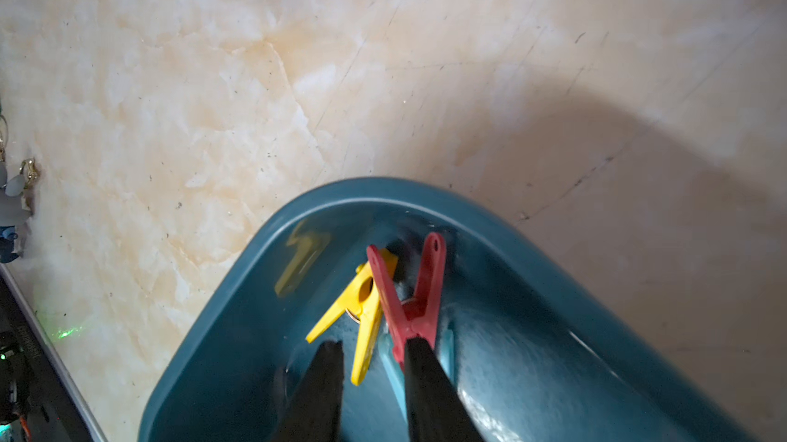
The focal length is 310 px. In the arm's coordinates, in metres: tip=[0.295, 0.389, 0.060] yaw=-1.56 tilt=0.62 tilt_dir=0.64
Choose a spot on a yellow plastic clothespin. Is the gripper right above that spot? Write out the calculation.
Yellow plastic clothespin: pixel (359, 299)
Where the gripper would land: (389, 340)
Offset right in the image ≈ -0.017 m
Offset up in the image ≈ 0.008 m
Image right, in the arm's axes = (cos(yaw), sin(yaw)) = (cos(-1.56), sin(-1.56)) = (0.011, -1.000)
Image up, in the arm's axes = (-sin(yaw), cos(yaw)) = (1.000, 0.011)
Move = offset right × image right + offset up × image up = -0.017 × (0.011, -1.000) + 0.008 × (1.000, 0.011) = (0.008, 0.017) m
Goal = tip + move = (0.295, 0.389) + (0.008, 0.017) = (0.303, 0.406) m
Distance to move = √(0.008² + 0.017²) = 0.019 m
Lined up (within 0.02 m)? 0.019 < 0.02, so yes
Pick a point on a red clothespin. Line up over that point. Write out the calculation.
Red clothespin: pixel (411, 318)
Where the gripper would land: (389, 340)
Offset right in the image ≈ 0.008 m
Offset up in the image ≈ 0.008 m
Image right, in the arm's axes = (cos(yaw), sin(yaw)) = (cos(-1.56), sin(-1.56)) = (0.011, -1.000)
Image up, in the arm's axes = (-sin(yaw), cos(yaw)) = (1.000, 0.011)
Move = offset right × image right + offset up × image up = 0.008 × (0.011, -1.000) + 0.008 × (1.000, 0.011) = (0.008, -0.008) m
Goal = tip + move = (0.295, 0.389) + (0.008, -0.008) = (0.303, 0.381) m
Distance to move = √(0.008² + (-0.008)²) = 0.011 m
Lined up before moving (within 0.02 m)? 0.011 < 0.02, so yes
